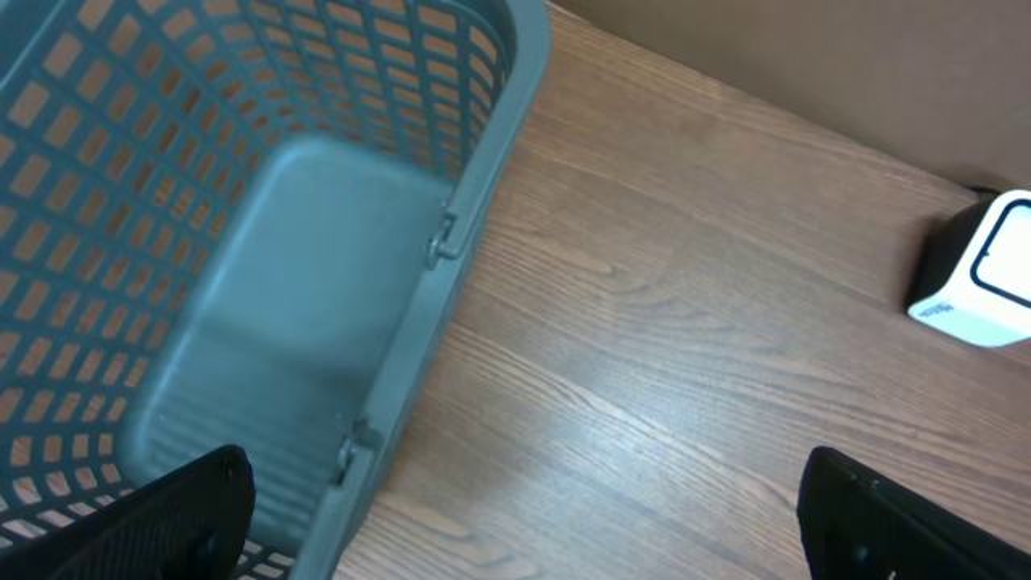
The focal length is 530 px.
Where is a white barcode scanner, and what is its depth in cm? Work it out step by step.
Location: (972, 287)
Edge pixels: (969, 208), (969, 342)
Apparent span = 342 − 208 = 134 px
Physical span ≈ 12.9 cm
Depth = focal length × physical span / apparent span = 530 × 12.9 / 134 = 51.0 cm
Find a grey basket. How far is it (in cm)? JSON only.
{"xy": [255, 145], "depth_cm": 50.0}
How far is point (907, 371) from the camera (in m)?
0.510
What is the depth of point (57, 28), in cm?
28.0
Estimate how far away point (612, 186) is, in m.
0.554
